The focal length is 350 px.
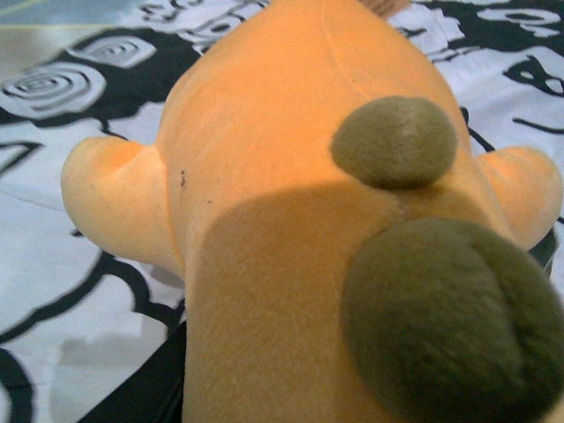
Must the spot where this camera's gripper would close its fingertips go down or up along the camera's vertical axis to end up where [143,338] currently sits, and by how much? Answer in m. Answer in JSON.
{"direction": "down", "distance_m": 0.037}

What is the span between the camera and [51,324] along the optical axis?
0.583ft

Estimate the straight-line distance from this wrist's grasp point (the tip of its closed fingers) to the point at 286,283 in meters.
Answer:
0.039

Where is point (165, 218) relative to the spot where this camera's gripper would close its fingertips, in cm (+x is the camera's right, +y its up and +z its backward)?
(-4.4, 2.2, -0.8)

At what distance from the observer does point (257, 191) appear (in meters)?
0.070

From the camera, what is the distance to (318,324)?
62 millimetres

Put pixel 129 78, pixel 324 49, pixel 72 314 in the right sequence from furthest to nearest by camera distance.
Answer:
pixel 129 78 → pixel 72 314 → pixel 324 49

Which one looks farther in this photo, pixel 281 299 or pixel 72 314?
pixel 72 314

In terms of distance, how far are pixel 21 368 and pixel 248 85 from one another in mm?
169

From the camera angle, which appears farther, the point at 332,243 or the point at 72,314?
the point at 72,314

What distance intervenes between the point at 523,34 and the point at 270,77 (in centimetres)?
58.0

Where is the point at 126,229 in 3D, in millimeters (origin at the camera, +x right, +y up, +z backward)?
(-53, -5, -118)

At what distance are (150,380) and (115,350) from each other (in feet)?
0.398

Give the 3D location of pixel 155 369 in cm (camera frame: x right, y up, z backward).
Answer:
(-2.4, -2.9, -6.5)

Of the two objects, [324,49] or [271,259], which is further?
[324,49]

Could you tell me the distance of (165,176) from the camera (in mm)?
109

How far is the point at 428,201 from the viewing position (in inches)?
2.56

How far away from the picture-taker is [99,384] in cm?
15.4

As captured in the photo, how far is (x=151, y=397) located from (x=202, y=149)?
5.8 centimetres

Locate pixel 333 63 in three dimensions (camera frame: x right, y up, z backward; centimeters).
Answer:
(1.4, 4.0, -9.3)

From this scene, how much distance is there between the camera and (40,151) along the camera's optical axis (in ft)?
0.968

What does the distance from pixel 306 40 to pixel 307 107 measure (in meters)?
0.033

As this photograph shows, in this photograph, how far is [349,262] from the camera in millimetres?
63

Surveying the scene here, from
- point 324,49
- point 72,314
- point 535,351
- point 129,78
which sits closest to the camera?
point 535,351

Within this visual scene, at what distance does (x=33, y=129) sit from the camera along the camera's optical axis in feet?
1.055

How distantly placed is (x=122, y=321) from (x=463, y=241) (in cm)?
17.2

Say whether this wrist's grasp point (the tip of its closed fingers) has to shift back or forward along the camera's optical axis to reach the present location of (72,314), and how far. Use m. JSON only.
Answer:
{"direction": "forward", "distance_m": 0.081}
